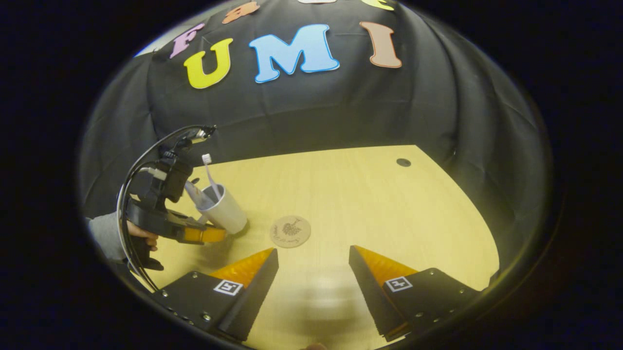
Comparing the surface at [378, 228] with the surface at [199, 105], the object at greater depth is the surface at [199, 105].
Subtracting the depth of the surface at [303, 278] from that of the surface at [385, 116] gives 34.2 cm.
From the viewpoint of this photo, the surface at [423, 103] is 47.7 cm away.
